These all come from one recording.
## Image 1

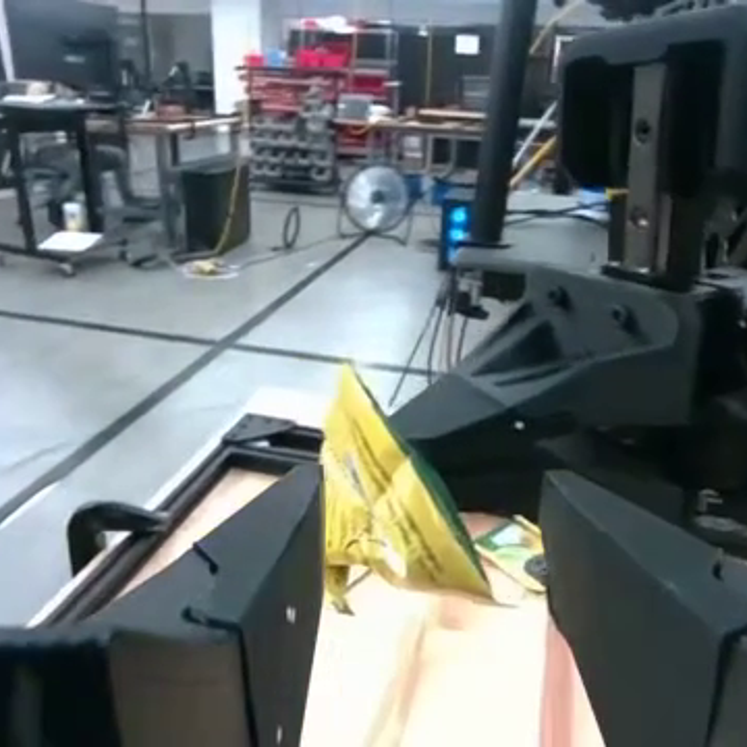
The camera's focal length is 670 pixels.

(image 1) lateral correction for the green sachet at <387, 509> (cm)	left by 0.9
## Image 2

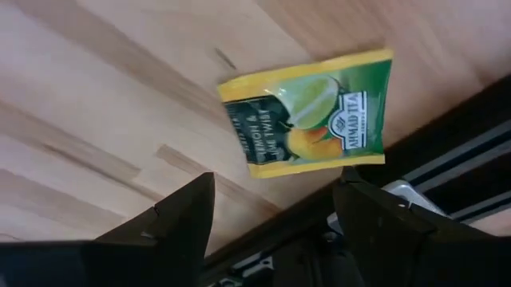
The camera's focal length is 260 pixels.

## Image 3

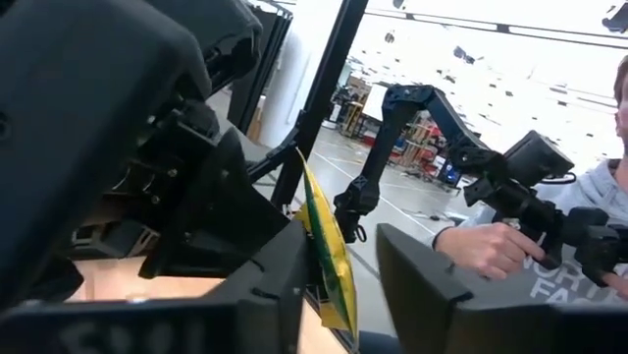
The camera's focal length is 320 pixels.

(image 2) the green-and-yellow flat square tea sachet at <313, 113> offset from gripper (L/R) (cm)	right by 1.9
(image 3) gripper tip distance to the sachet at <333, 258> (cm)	1.6
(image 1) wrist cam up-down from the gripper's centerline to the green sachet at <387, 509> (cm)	down by 1.8
